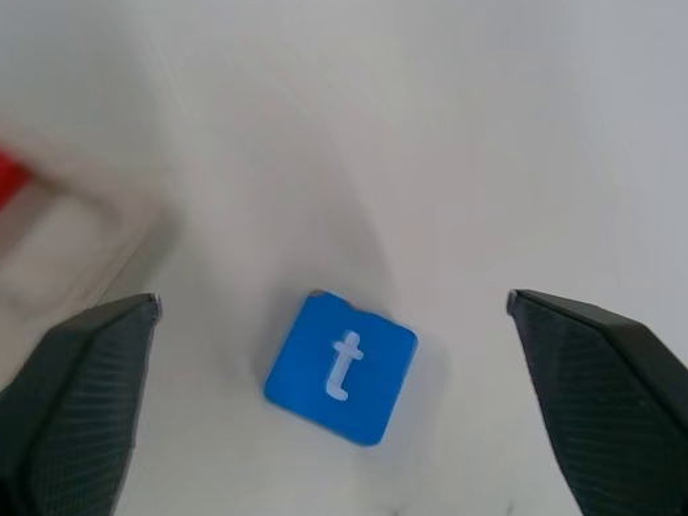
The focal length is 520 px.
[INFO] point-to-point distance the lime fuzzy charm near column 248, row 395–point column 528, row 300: Not visible
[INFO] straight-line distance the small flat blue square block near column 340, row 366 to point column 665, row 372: 7.8 centimetres
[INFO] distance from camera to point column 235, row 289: 15.0 centimetres
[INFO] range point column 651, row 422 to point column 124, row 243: 13.3 centimetres
